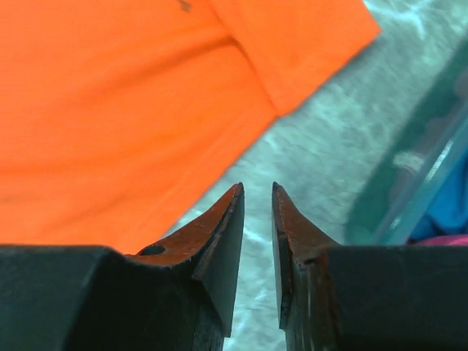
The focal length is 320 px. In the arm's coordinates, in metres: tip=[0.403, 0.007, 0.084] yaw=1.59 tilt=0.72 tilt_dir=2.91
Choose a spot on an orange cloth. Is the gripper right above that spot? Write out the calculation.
Orange cloth: pixel (148, 69)
Spot straight below the gripper: (239, 160)
Gap right in the picture ~ -0.054 m
Gap up in the picture ~ 0.060 m
Picture right, in the arm's axes = (cos(yaw), sin(yaw)) = (cos(1.59), sin(1.59)) = (-0.019, 1.000)
Picture up, in the arm's axes = (-sin(yaw), cos(yaw)) = (-1.000, -0.019)
Move = gap right * picture right + gap up * picture up = -0.054 * (-0.019, 1.000) + 0.060 * (-1.000, -0.019) = (-0.059, -0.055) m
Target = tip + move = (0.403, 0.007) + (-0.059, -0.055) = (0.344, -0.048) m
Distance to move = sqrt((-0.059)**2 + (-0.055)**2) = 0.081 m
Lined up (within 0.02 m)? 0.081 >= 0.02, so no
